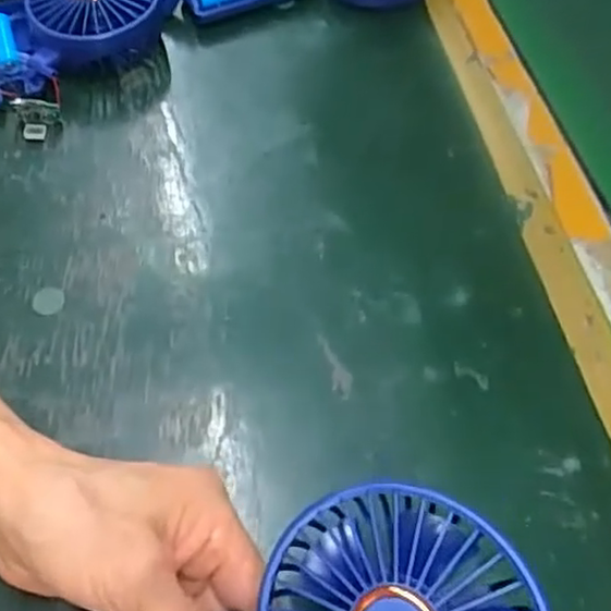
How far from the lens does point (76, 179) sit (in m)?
0.400

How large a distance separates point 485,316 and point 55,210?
0.242 m

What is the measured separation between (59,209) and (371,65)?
0.224 m

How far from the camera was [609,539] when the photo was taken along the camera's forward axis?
1.093ft

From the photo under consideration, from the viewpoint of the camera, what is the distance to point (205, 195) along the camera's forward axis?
40.5 centimetres

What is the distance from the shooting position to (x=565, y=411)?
0.358 metres

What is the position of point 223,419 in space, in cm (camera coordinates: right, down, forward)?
(-4.0, 5.4, 33.9)

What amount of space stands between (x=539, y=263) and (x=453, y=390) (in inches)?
3.58

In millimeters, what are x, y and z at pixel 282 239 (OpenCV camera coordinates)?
(-14, -38, 395)

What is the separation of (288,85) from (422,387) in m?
0.217

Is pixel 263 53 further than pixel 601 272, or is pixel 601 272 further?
pixel 263 53

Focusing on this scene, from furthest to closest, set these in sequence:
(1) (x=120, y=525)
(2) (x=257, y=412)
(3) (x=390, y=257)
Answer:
(3) (x=390, y=257) → (2) (x=257, y=412) → (1) (x=120, y=525)

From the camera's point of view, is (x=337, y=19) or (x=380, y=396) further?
(x=337, y=19)

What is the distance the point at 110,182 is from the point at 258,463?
185 mm

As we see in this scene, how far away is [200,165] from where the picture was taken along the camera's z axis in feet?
1.368

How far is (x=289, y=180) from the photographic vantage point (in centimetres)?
41.4

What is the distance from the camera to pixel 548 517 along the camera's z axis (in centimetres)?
33.5

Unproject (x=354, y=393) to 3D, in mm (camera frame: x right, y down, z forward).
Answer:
(22, 41, 353)

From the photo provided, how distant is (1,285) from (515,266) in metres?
0.275

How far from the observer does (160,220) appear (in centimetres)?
38.9

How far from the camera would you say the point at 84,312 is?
0.358 metres

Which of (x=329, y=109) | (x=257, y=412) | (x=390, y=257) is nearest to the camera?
(x=257, y=412)

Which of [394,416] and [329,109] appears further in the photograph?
[329,109]
